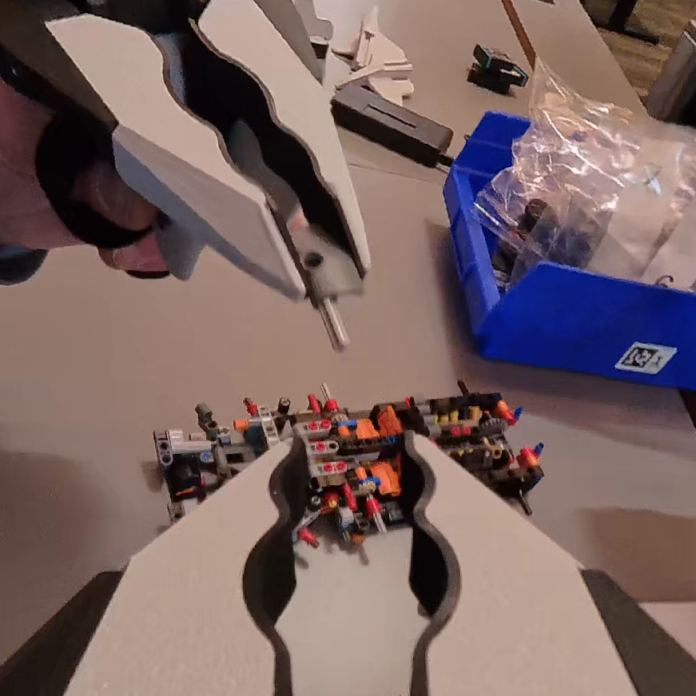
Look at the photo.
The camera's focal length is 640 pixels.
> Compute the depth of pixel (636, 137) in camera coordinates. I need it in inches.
23.0 in.
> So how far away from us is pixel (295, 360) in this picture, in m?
0.487 m.
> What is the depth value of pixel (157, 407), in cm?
42.4 cm.
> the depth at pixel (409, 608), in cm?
35.5 cm.
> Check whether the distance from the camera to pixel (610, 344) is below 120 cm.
Yes.
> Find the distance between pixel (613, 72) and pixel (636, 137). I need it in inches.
25.0 in.
